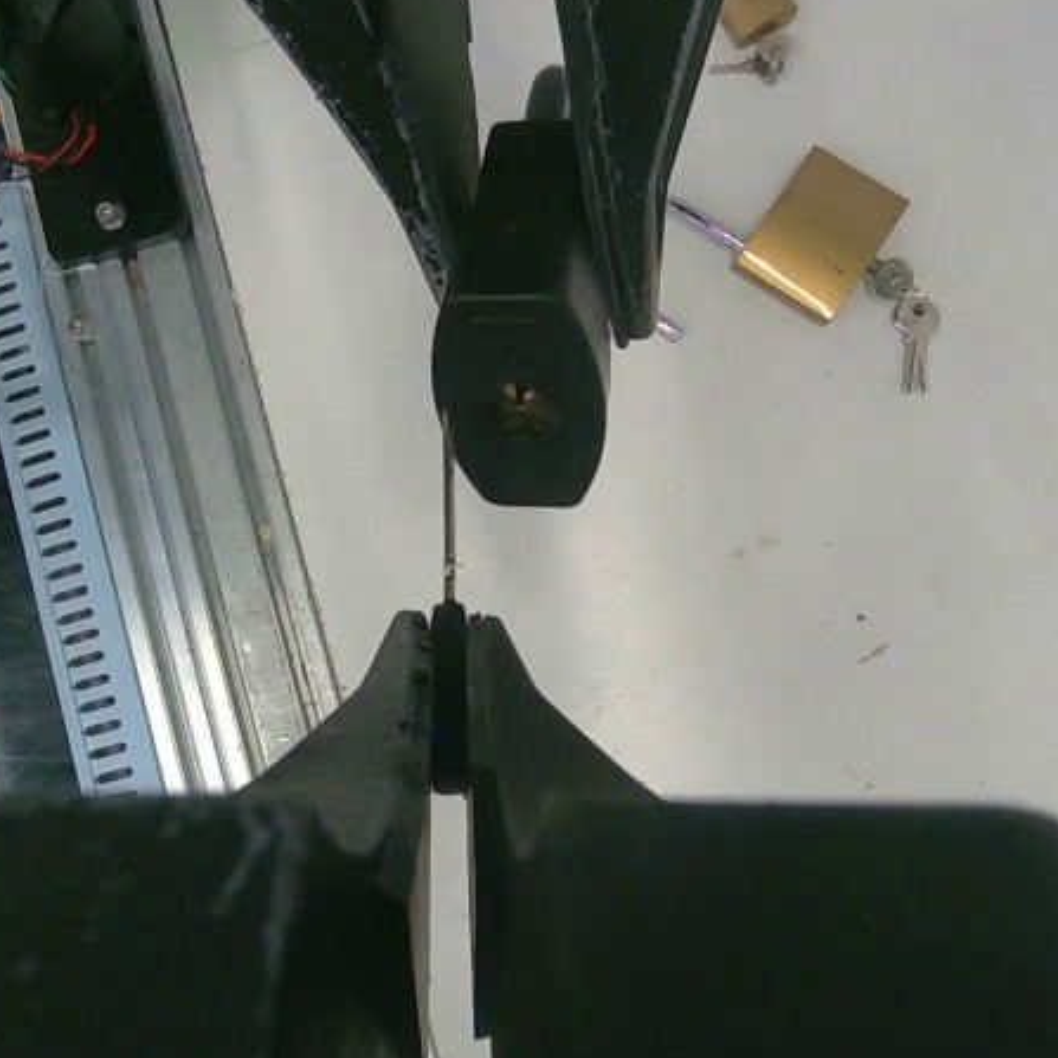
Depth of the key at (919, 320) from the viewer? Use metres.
0.415

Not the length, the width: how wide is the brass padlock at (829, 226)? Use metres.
0.050

